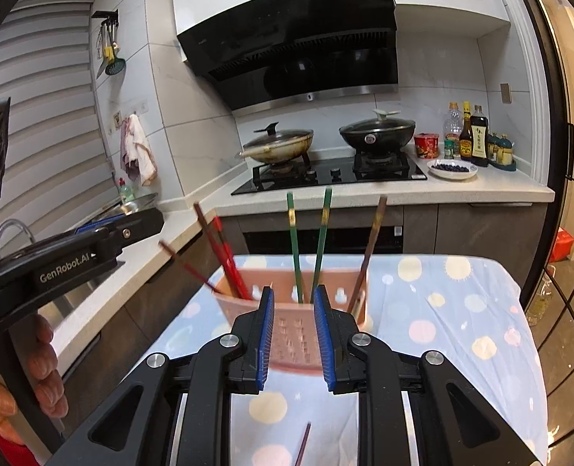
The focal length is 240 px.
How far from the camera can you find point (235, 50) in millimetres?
785

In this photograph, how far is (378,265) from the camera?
1.522ft

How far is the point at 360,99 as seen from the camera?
1.047 metres

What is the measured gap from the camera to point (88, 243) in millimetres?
78

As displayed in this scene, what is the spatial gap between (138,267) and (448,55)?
1.592 metres

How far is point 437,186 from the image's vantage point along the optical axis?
0.653m

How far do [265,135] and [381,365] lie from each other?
3.506ft

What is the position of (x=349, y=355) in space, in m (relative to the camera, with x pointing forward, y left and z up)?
(0.073, -0.021, -0.042)

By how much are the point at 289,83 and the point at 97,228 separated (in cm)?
119.1

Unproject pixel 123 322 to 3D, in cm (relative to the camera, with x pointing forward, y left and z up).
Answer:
(49.7, 43.0, -23.3)

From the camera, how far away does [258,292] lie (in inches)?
13.17

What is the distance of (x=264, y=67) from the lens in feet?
3.120

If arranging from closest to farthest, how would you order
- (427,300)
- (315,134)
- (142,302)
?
1. (427,300)
2. (142,302)
3. (315,134)

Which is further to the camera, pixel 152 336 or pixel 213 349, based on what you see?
pixel 152 336

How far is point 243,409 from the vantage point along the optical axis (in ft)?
0.868

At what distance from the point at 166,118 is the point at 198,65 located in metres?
0.315

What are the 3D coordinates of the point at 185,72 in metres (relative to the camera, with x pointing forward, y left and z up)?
(0.863, 0.469, 0.739)

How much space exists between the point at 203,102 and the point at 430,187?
1.053 meters

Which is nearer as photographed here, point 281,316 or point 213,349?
point 213,349

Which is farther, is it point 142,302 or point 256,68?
point 256,68

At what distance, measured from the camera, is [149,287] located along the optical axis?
23.61 inches

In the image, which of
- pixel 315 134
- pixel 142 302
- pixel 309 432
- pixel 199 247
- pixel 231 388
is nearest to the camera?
pixel 231 388

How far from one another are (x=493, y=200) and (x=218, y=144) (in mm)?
1219
